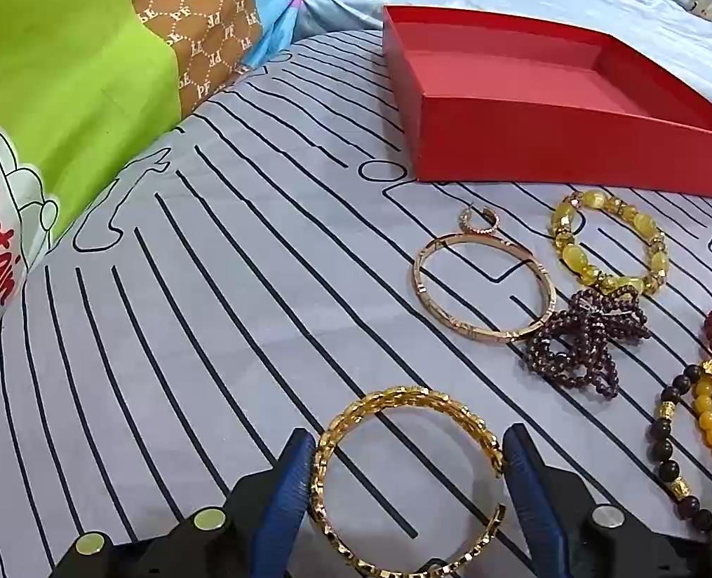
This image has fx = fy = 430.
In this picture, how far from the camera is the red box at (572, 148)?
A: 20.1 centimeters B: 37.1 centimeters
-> A
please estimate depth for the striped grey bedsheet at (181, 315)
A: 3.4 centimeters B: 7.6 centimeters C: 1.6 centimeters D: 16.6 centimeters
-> D
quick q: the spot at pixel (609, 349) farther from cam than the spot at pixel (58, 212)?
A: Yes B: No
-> B
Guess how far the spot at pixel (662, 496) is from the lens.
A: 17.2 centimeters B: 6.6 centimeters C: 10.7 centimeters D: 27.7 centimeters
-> C
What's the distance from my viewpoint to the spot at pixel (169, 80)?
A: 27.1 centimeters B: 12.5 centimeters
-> A
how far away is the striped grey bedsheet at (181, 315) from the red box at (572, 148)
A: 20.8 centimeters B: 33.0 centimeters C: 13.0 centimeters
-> A
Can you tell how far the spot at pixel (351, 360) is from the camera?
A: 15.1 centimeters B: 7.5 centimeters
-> A
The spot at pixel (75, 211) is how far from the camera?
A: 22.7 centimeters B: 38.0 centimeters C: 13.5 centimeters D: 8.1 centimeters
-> A
